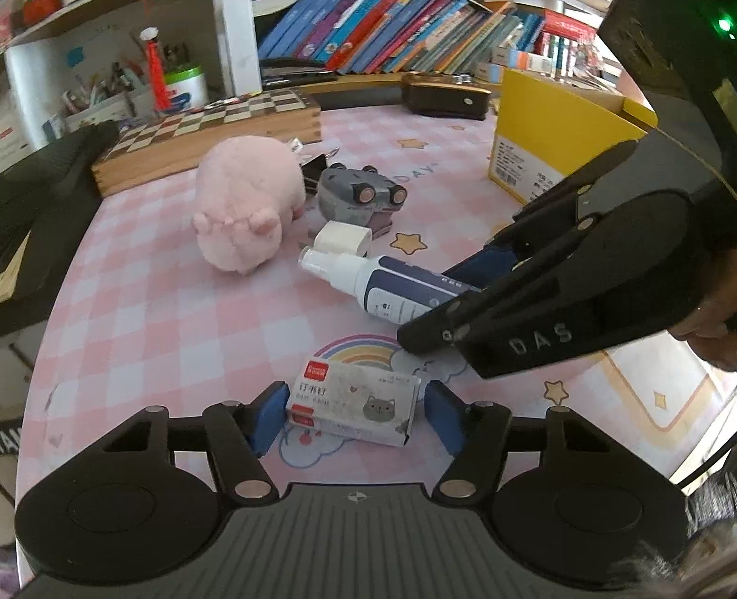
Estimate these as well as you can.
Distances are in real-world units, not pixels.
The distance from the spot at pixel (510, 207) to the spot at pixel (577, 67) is 66.8 cm.
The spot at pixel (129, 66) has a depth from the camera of 45.2 cm.
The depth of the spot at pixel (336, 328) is 19.5 cm.
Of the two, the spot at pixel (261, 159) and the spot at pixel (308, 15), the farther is the spot at pixel (308, 15).
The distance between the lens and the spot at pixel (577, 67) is 58.2 cm.
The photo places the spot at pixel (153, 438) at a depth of 7.0 cm.
